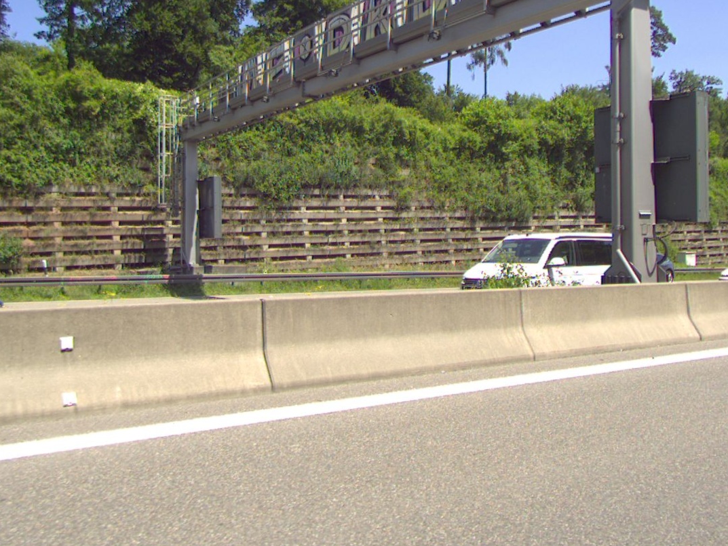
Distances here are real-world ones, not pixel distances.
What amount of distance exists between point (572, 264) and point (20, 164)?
21314mm

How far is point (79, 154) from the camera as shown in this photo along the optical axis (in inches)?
1077

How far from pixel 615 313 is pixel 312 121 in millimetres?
27257

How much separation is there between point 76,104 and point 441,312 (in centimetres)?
2493

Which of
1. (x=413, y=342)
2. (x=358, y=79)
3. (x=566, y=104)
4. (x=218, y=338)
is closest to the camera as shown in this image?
(x=218, y=338)

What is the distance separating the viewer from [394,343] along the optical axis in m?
7.15

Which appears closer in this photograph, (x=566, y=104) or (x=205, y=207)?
(x=205, y=207)

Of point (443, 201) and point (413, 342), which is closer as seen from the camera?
point (413, 342)

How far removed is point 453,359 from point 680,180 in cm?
590

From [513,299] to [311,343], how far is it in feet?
9.62

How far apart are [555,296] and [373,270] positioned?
71.8ft

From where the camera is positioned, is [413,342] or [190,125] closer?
[413,342]

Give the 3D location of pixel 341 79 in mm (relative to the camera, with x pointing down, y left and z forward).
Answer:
(-5003, 624, 17739)

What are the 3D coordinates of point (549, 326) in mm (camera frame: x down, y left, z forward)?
(628, -2265, 8620)

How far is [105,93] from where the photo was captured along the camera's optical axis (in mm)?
28624

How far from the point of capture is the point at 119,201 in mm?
28294

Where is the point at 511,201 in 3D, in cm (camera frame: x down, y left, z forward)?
(-426, -902, 4213)

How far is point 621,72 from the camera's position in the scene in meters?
10.8

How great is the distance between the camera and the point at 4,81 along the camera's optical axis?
2561 centimetres

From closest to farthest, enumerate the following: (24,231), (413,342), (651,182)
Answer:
(413,342) < (651,182) < (24,231)

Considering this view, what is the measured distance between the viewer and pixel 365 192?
118ft

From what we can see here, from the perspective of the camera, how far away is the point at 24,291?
12.0 meters

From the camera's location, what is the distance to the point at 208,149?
30.9 metres
